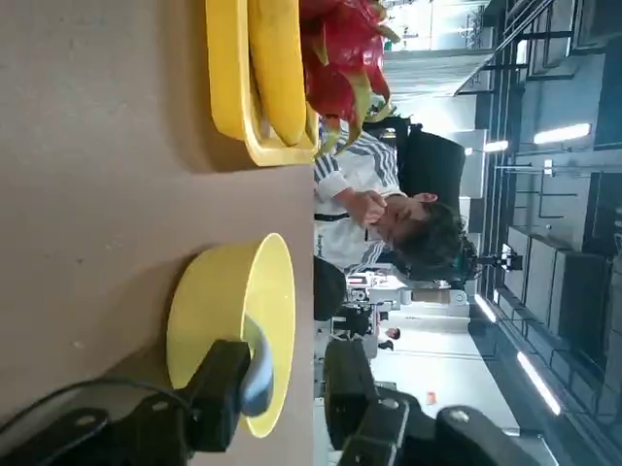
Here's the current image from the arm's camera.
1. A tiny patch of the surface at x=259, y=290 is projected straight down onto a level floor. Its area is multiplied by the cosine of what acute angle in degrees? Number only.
66
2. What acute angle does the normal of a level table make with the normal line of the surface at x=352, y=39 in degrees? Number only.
64
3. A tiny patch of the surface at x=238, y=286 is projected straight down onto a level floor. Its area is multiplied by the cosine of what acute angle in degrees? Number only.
76
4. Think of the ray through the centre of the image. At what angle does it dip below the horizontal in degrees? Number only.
11
